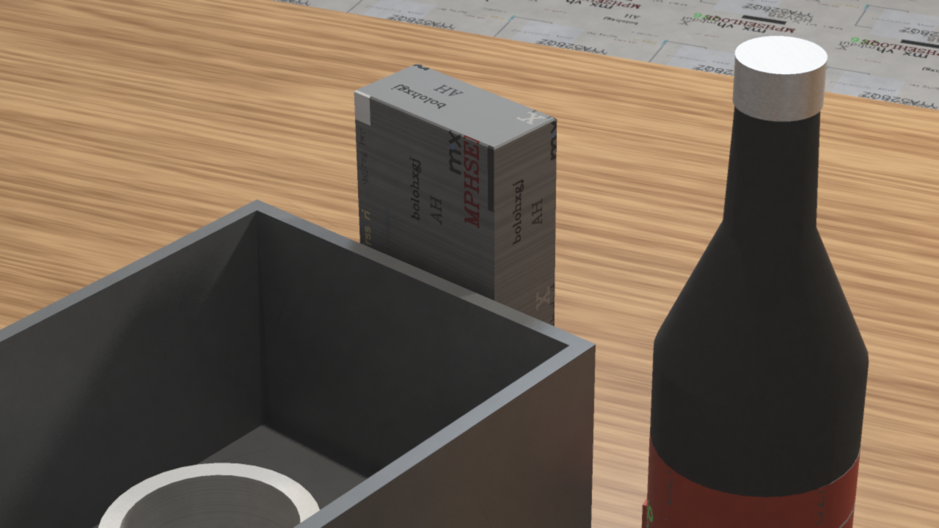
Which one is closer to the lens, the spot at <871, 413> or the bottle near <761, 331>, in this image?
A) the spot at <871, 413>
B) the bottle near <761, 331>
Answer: B
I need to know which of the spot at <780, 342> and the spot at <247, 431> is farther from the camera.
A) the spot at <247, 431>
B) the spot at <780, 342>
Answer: A
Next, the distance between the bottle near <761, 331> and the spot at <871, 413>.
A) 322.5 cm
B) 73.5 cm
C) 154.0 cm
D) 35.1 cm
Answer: D
